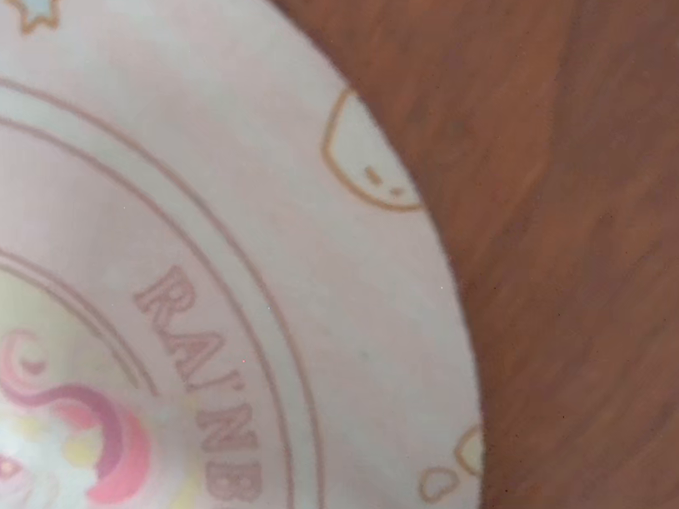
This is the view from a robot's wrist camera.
> Would the spot at pixel x=530, y=173 be more than 5.8 inches from the camera in this shot? (yes/no)
No
> How far does the camera sit from the spot at pixel x=116, y=438 (inches)?
3.4 inches
> Check whether the distance from the camera to the spot at pixel x=655, y=376 exceeds 2.2 inches. (yes/no)
Yes
> Estimate depth: the spot at pixel x=187, y=196. In inches, please.
3.1 inches
> Depth estimate for the spot at pixel x=495, y=470, please. In inches, please.
3.7 inches
